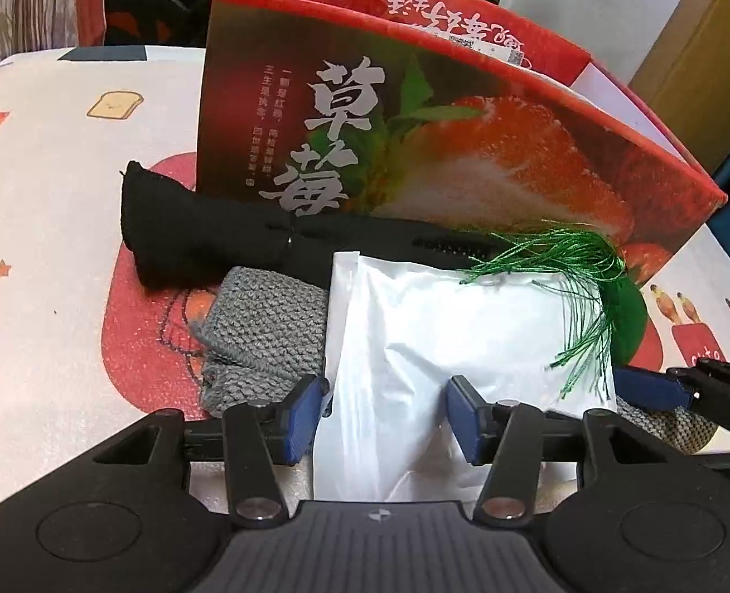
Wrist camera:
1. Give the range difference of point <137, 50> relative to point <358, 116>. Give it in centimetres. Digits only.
16.8
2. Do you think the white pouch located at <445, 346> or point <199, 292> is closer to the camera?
white pouch located at <445, 346>
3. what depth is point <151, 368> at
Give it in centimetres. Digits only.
16.4
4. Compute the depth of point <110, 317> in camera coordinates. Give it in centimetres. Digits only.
16.9
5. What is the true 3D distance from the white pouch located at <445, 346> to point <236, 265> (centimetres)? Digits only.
9.5
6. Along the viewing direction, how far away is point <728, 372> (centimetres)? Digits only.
15.3
